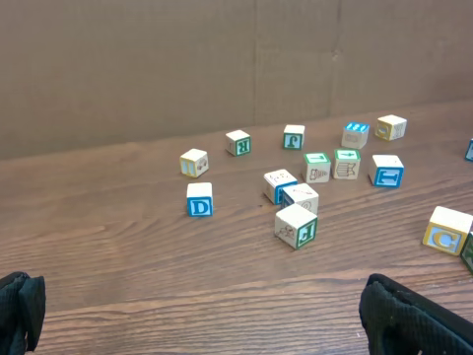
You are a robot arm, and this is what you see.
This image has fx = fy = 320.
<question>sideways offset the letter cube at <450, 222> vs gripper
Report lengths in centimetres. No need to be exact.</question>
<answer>Best guess: 24 cm to the right.</answer>
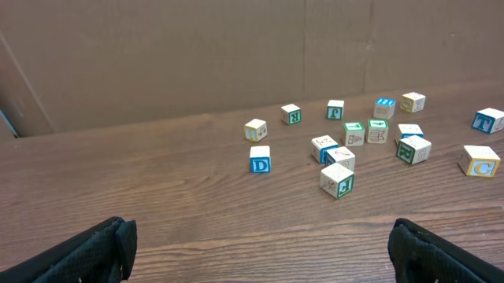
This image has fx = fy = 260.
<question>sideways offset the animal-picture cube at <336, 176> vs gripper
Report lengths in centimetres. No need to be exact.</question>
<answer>Best guess: 11 cm to the right.</answer>
